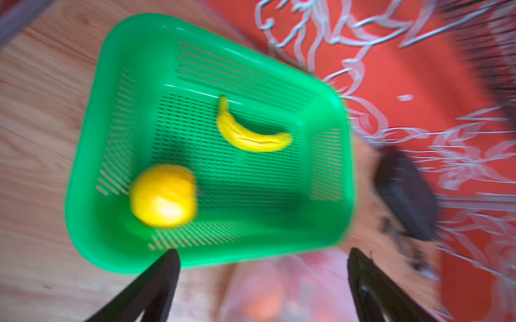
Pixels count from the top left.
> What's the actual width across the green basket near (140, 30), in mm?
approximately 271 millimeters
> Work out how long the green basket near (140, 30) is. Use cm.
approximately 38.9 centimeters
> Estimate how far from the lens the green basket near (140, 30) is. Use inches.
approximately 7.9 inches
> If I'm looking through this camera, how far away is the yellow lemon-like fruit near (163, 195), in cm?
approximately 20.0 centimeters
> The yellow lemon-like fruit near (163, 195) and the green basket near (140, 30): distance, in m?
approximately 0.174 meters
